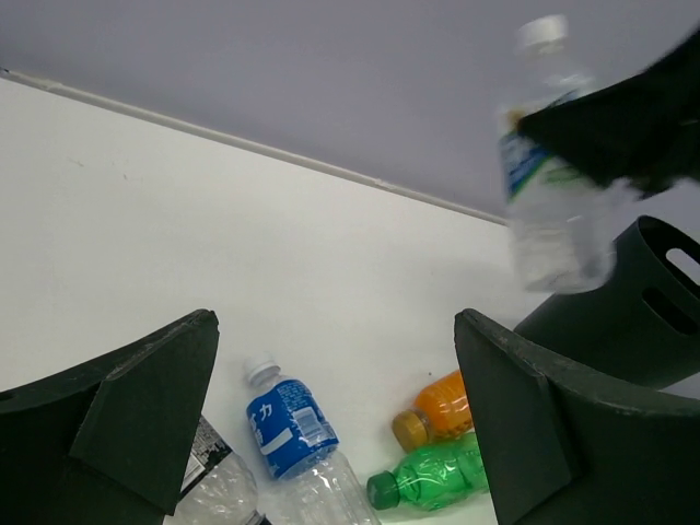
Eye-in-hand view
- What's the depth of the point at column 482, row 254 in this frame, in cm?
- 79.7 cm
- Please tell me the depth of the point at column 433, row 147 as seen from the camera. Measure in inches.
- 30.3 in
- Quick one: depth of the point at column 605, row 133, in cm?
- 25.6 cm
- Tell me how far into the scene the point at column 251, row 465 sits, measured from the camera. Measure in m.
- 0.383 m
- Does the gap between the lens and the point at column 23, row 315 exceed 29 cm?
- Yes
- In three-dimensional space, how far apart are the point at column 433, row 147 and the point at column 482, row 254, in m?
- 0.217 m
